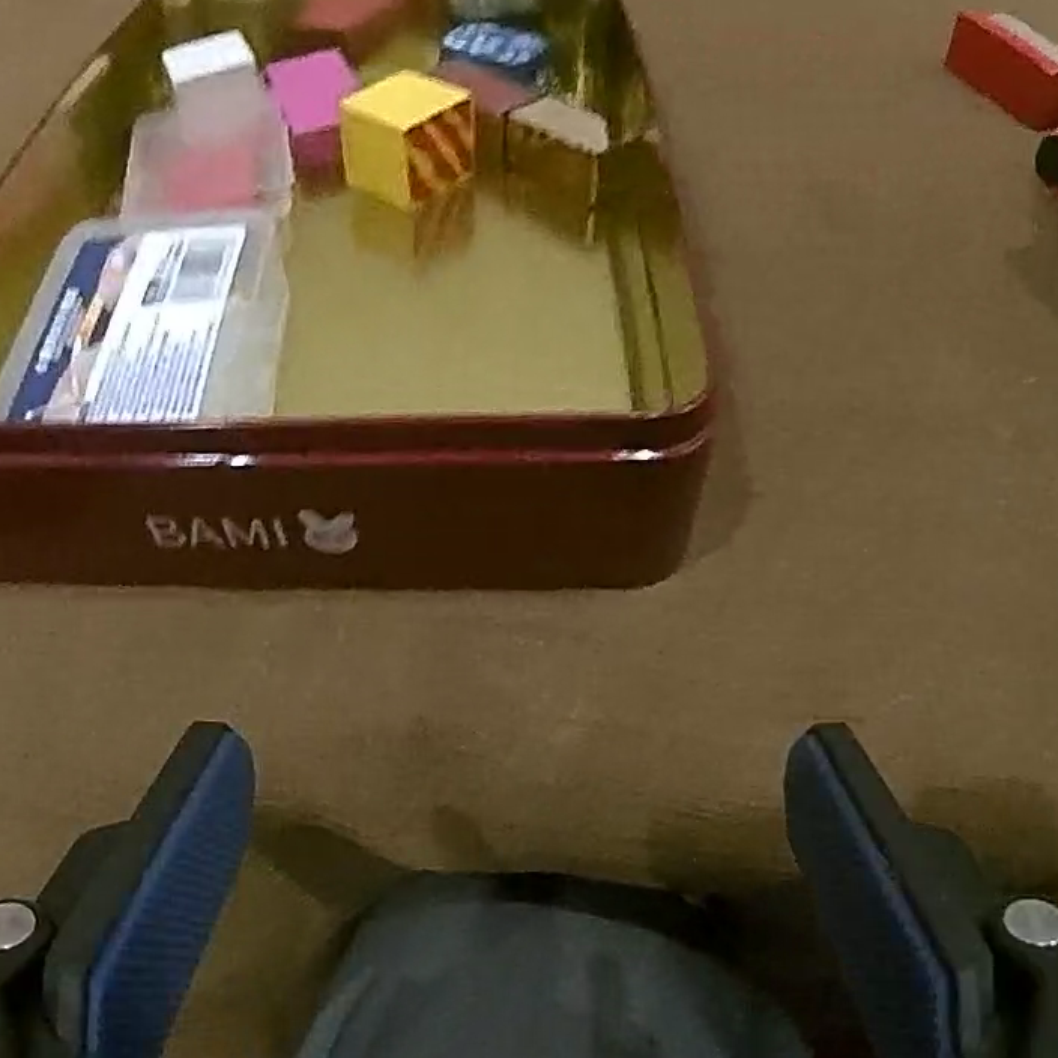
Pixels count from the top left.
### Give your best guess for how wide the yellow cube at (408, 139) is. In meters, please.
Best guess: 0.042 m.

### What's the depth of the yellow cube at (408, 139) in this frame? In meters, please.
Somewhere near 0.255 m.

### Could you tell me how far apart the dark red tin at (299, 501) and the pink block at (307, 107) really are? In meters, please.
approx 0.176 m

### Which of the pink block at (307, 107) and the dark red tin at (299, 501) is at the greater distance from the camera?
The pink block, it's more distant.

